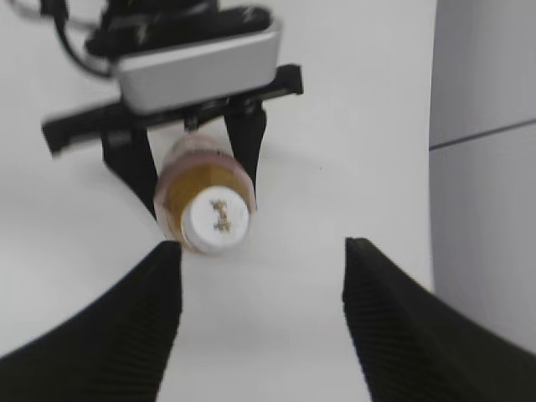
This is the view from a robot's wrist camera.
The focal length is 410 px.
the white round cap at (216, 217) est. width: 0.033 meters.
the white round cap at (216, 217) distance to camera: 0.191 meters.
